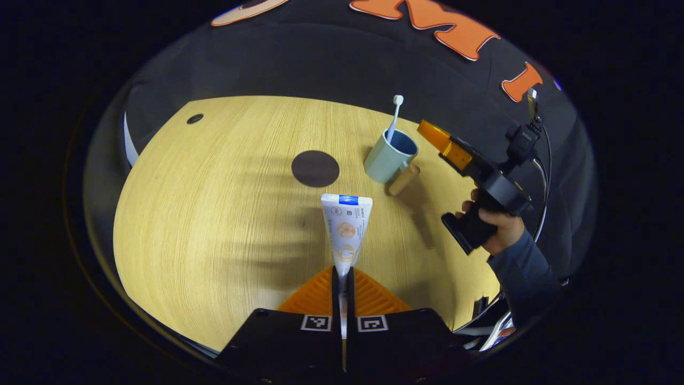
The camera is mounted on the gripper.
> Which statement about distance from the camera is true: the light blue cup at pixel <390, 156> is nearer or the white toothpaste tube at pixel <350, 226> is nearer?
The white toothpaste tube is nearer.
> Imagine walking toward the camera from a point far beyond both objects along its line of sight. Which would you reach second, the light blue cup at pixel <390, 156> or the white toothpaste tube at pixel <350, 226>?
The white toothpaste tube.
